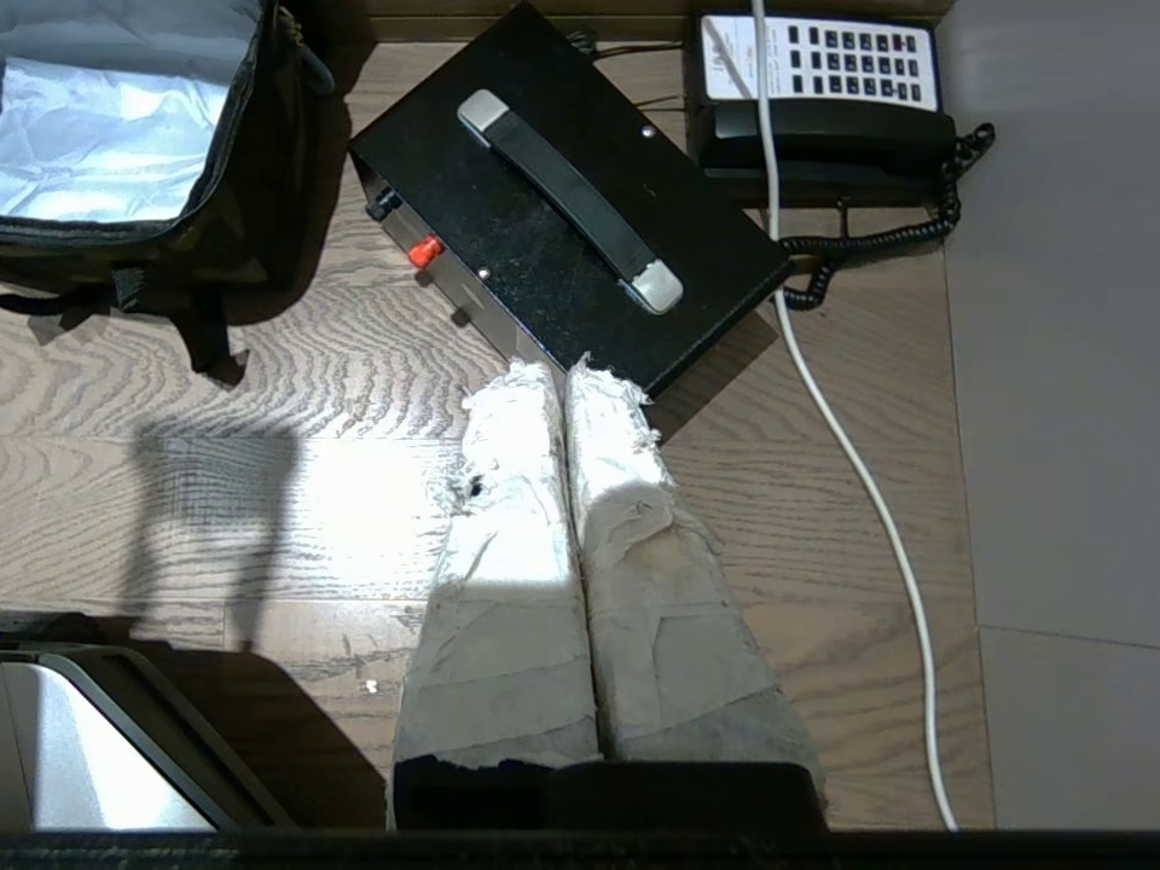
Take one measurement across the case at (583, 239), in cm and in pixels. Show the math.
Actual span ≈ 27.6 cm
Opposite edges: (428, 78), (697, 358)
Apparent span = √((697 - 428)² + (358 - 78)²) = 388 px
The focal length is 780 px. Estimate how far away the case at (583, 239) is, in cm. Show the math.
Distance from the camera = focal length · actual span / apparent span = 780 · 27.6 / 388 = 55.5 cm
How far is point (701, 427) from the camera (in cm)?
65.2
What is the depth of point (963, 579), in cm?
64.1
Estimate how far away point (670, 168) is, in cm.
53.4
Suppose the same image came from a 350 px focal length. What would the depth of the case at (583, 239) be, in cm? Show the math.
Distance from the camera = focal length · actual span / apparent span = 350 · 27.6 / 388 = 24.9 cm
